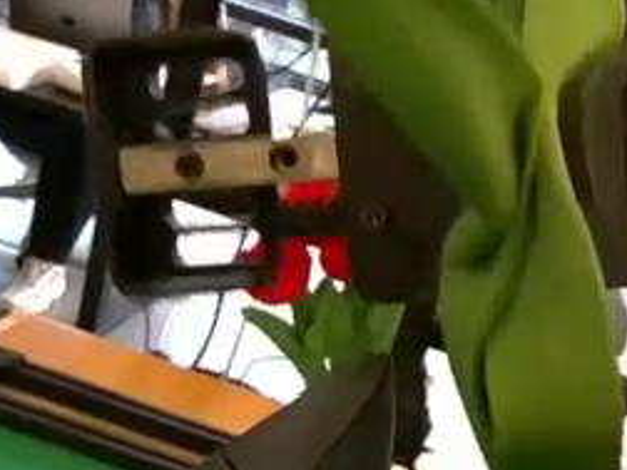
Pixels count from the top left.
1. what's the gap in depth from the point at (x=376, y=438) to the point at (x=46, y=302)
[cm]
240.3 cm
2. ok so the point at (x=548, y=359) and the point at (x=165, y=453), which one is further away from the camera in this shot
the point at (x=165, y=453)
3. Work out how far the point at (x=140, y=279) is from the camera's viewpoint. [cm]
17.8 cm
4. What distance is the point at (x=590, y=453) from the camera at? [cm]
9.1 cm
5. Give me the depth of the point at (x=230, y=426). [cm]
77.8 cm
